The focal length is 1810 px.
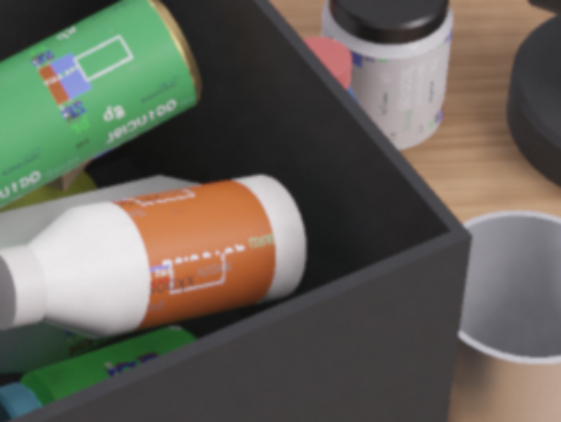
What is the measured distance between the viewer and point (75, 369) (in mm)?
810

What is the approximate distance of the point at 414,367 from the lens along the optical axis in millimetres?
712

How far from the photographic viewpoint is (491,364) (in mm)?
777

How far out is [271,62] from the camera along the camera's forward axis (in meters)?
0.766

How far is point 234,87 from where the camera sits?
81.6 cm

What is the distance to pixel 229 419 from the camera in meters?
0.667

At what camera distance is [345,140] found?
0.727m
